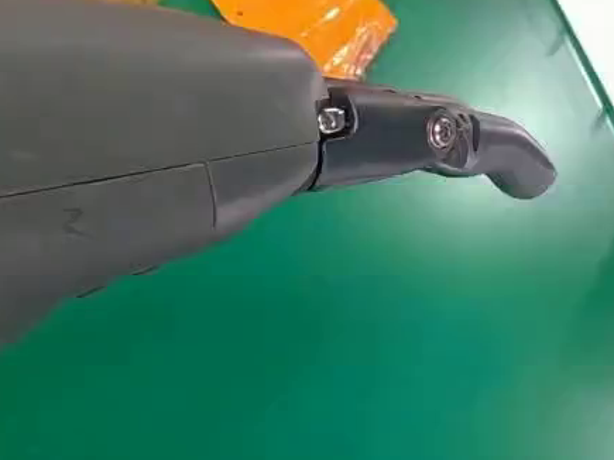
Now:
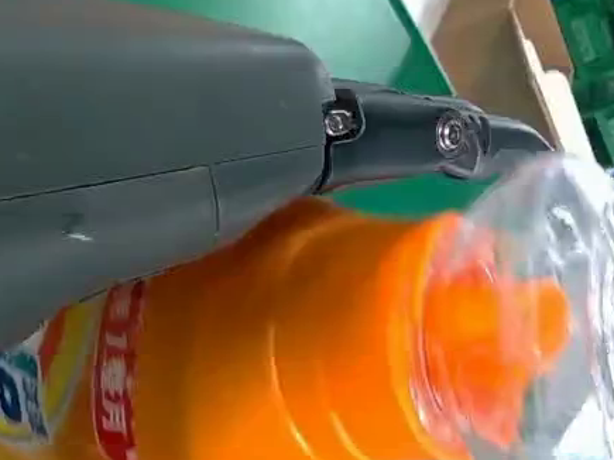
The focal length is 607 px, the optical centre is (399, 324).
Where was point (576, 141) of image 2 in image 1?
out of view
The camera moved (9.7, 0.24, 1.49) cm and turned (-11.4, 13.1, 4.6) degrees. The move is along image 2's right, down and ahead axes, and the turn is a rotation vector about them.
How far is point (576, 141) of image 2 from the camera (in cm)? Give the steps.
In image 1: out of view, so can't triangulate
Depth by eye ≈ 66.0 cm
